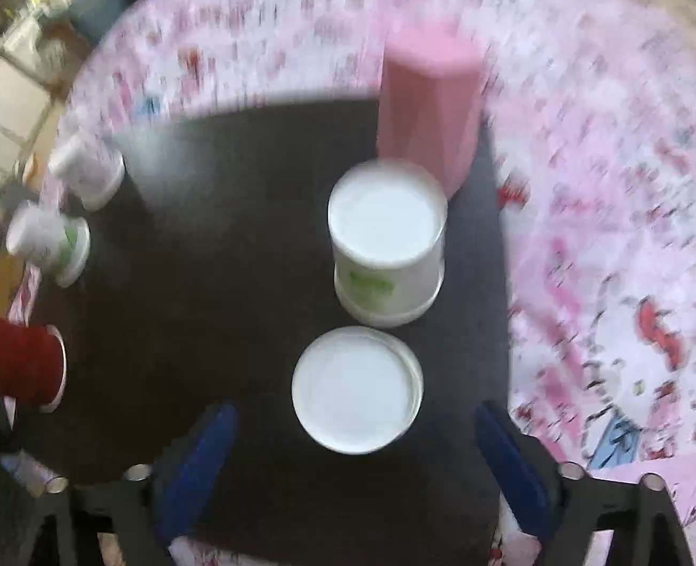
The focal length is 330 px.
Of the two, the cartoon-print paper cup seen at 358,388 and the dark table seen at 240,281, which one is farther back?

The dark table

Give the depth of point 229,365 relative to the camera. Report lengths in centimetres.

~21.5 centimetres

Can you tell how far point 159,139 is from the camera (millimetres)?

~290 millimetres

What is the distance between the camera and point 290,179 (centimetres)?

~25.0 centimetres

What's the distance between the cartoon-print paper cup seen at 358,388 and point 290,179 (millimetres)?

~180 millimetres

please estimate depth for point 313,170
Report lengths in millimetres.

~249 millimetres

